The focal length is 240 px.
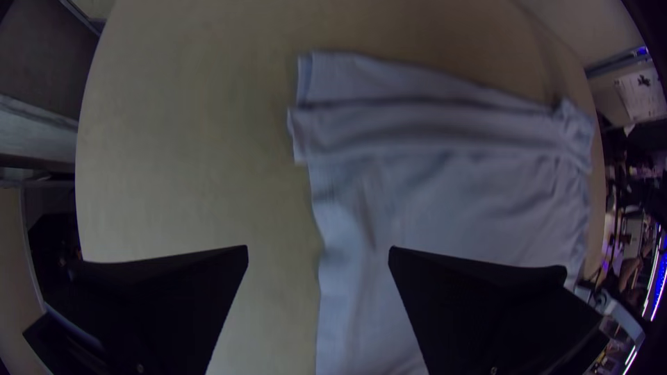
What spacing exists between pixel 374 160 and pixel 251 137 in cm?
11.3

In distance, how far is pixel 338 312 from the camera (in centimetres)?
21.0

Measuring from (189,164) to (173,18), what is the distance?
0.625 feet

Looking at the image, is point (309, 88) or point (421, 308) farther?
point (309, 88)

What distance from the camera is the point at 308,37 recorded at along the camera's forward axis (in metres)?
0.211

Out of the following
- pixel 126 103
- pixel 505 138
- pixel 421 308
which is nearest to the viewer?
pixel 421 308

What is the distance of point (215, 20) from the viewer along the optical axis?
0.198 meters

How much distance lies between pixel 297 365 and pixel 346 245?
0.473ft

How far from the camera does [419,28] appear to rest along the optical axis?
9.32 inches

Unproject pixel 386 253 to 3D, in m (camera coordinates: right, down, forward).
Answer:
(0.065, 0.060, 0.216)

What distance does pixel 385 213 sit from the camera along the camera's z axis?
21.7 centimetres

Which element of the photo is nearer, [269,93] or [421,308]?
[421,308]

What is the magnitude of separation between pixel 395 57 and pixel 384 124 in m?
0.086

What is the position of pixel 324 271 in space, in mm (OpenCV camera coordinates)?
(6, 74, 210)

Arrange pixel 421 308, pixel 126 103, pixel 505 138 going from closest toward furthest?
pixel 421 308
pixel 126 103
pixel 505 138

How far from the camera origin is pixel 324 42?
21.3cm

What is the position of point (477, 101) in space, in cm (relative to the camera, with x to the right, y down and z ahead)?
(19.6, -11.0, 23.4)

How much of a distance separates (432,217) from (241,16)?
0.297 metres

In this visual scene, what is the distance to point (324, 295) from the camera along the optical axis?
8.24 inches

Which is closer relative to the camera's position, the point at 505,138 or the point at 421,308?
the point at 421,308

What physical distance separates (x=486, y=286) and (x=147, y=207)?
0.837 feet

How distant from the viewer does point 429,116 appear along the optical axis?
22.2 cm

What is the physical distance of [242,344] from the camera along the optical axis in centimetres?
19.8
